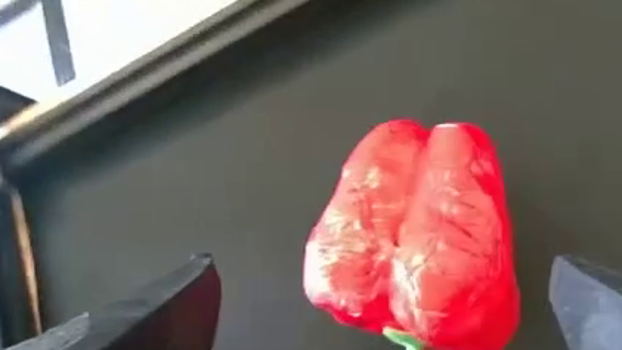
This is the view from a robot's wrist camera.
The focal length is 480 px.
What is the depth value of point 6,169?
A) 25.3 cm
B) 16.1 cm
A
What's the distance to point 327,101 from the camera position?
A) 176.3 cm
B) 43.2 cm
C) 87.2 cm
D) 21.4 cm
D
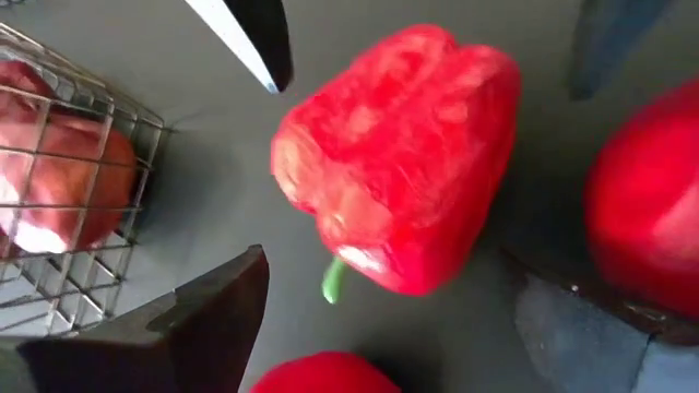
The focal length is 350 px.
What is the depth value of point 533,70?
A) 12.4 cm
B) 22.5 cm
A
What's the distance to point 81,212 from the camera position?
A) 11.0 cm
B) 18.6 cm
B
